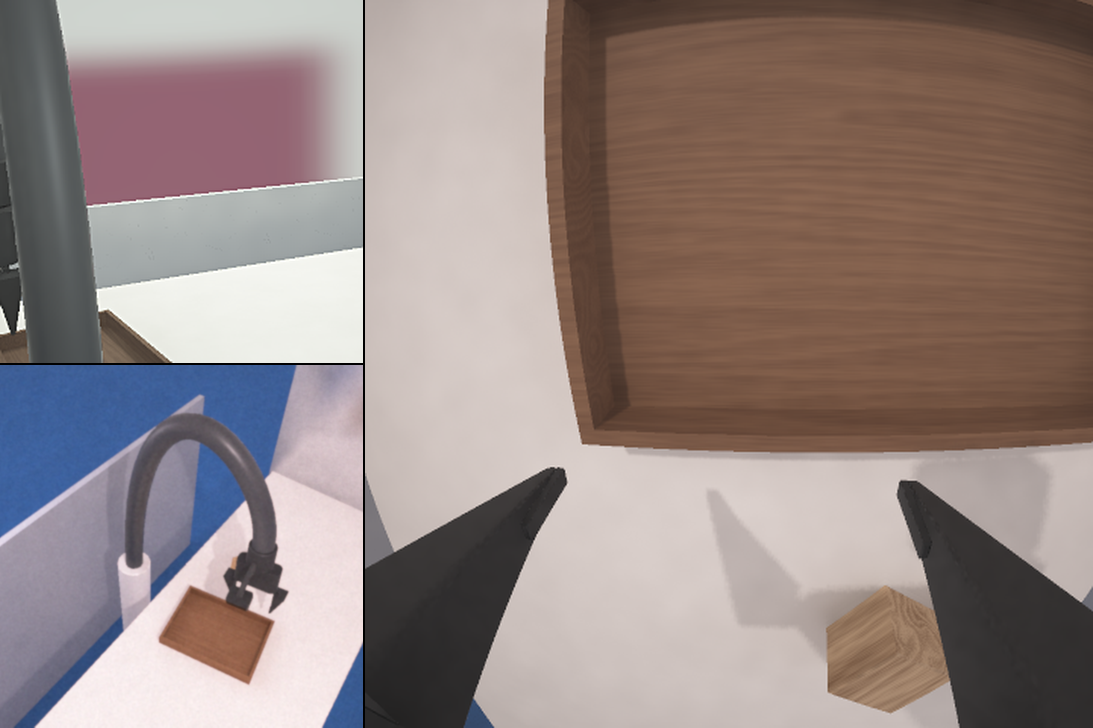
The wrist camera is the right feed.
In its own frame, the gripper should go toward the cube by 6.5 cm to the right and 11.8 cm down.
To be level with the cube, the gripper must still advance 2.0 cm.
